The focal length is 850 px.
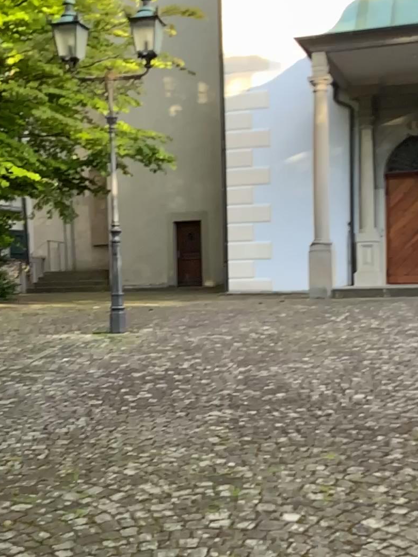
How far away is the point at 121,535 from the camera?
3369 mm

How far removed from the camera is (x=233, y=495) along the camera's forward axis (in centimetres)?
380

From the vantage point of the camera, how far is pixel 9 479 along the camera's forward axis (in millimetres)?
4248

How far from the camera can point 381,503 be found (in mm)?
3550

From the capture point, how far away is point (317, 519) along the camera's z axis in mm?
3413

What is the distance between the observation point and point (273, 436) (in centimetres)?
488

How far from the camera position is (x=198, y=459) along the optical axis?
4435 millimetres
